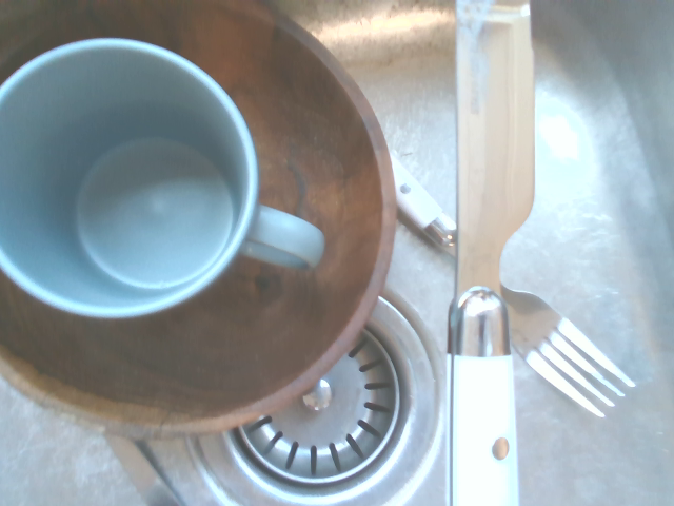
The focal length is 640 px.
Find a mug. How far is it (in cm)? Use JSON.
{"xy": [126, 180], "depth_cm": 28.3}
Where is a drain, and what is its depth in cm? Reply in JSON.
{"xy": [316, 432], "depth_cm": 29.6}
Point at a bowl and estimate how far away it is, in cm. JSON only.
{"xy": [338, 274], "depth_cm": 28.3}
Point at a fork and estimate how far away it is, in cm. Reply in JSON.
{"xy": [568, 359], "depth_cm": 29.5}
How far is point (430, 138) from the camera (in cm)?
31.1
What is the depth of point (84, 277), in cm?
25.2
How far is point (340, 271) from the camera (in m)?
0.28
